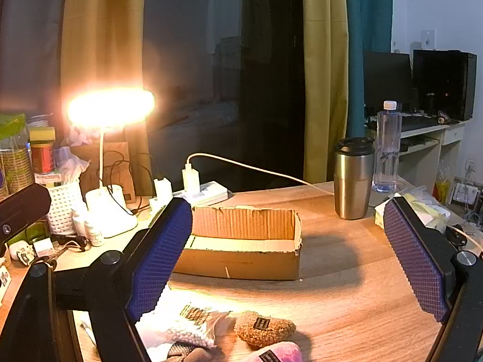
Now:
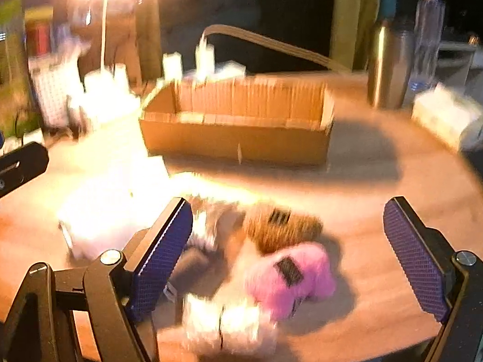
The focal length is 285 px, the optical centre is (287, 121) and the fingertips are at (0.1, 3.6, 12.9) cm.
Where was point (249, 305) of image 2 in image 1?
out of view
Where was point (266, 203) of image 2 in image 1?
[251, 312]
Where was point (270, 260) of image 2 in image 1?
[256, 354]
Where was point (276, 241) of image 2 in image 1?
[260, 340]
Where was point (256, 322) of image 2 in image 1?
out of view
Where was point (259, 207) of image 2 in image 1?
[246, 315]
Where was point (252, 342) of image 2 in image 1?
out of view
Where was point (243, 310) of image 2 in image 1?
out of view
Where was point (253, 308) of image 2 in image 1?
out of view
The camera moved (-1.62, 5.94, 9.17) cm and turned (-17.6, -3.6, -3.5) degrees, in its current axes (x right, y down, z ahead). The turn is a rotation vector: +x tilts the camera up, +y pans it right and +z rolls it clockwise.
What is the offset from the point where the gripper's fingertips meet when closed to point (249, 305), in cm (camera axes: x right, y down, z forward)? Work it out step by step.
Same point in image 1: out of view, so can't triangulate
Estimated depth ≈ 20.2 cm
Right of the camera ≈ -3.2 cm
Down from the camera ≈ 15.5 cm
Offset = (right, down, depth) - fingertips = (-3.2, 15.5, 20.2) - (0.1, 3.6, 12.9) = (-3.3, 11.9, 7.3) cm
Between the fingers? no
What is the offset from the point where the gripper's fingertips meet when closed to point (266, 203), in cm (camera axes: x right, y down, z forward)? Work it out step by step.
Same point in image 1: (251, 312)
Lens distortion: too large to triangulate
Estimated depth ≈ 27.6 cm
Right of the camera ≈ -2.1 cm
Down from the camera ≈ 8.2 cm
Offset = (right, down, depth) - fingertips = (-2.1, 8.2, 27.6) - (0.1, 3.6, 12.9) = (-2.2, 4.6, 14.7) cm
Between the fingers? no
